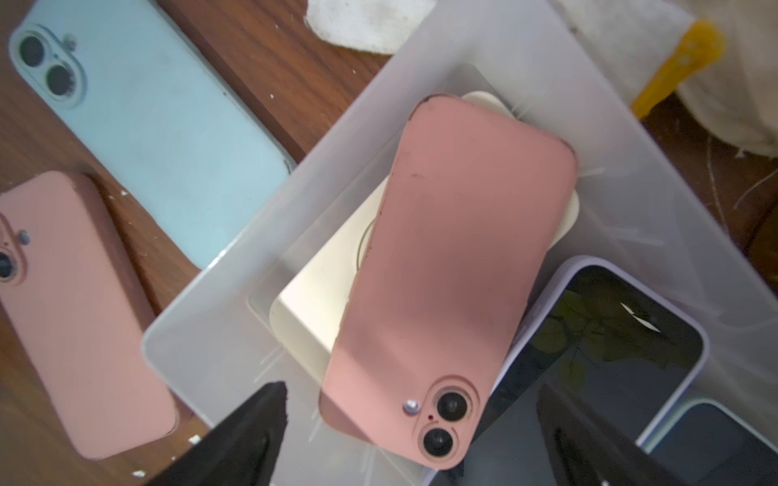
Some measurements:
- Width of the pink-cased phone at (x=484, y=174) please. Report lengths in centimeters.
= 7.4
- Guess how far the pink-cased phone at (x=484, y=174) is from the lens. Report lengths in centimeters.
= 11.9
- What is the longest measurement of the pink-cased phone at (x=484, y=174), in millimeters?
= 150
